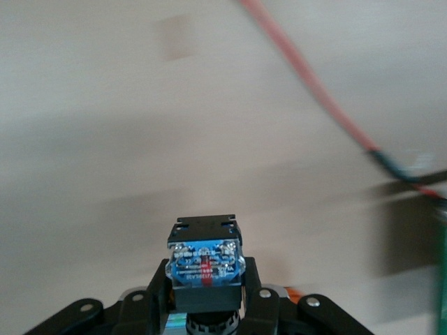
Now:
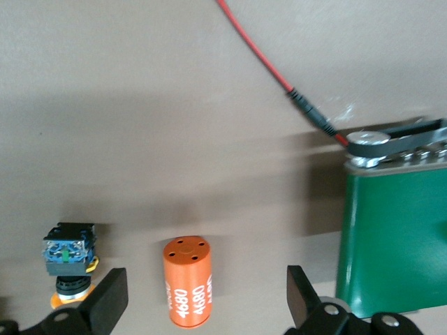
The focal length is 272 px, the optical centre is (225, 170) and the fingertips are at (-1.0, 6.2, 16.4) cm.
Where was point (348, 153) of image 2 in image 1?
[436, 206]
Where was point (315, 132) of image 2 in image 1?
[392, 182]
